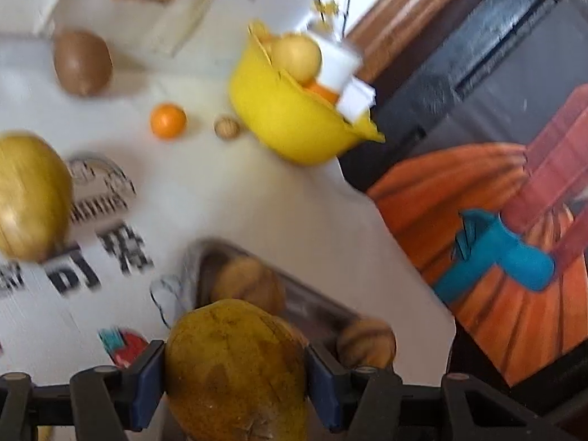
Prompt: In the picture, would the tiny brown nut-like ball be moved right or left to get to the yellow oval fruit at (24, 196)?
Response: left

Prompt: The brown oval kiwi-like fruit at (81, 62) doesn't move. Which direction in the frame, up or down, does the large yellow-brown speckled mango-like fruit at (238, 378) have to travel to reach it?
Response: up

Prompt: With the small orange citrus as the destination, does the large yellow-brown speckled mango-like fruit at (238, 378) travel closer to the camera or farther from the camera?
Response: farther

